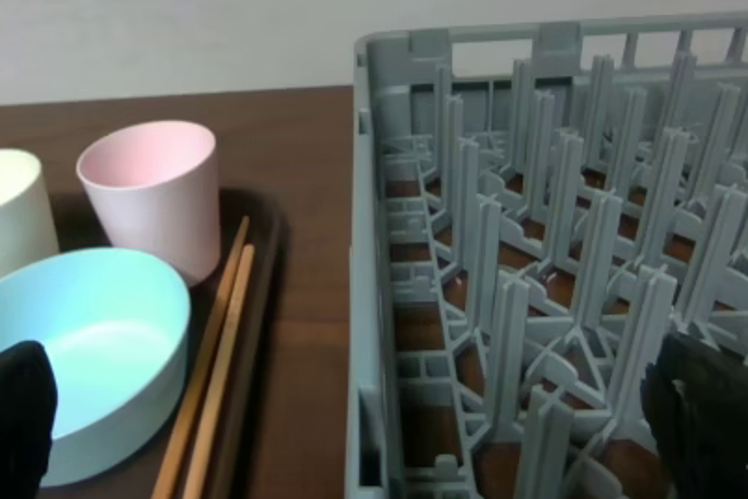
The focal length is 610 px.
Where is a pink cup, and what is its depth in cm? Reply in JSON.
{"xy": [149, 164], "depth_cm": 37.6}
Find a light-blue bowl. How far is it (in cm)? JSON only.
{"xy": [95, 302], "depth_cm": 33.5}
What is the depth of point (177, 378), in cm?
27.6
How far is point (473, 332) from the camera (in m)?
0.306
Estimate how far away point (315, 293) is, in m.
0.356
